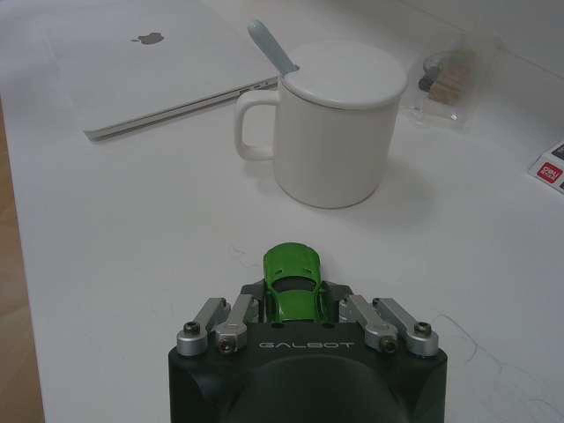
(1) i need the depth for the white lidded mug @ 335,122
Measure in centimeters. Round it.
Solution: 22 cm
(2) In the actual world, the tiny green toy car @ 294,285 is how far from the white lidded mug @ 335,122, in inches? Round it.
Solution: 4 in
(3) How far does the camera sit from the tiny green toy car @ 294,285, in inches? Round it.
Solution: 8 in
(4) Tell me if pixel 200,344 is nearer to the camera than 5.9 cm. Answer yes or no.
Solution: No
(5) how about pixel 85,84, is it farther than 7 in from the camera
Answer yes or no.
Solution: Yes
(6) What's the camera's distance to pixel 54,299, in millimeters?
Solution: 223 mm
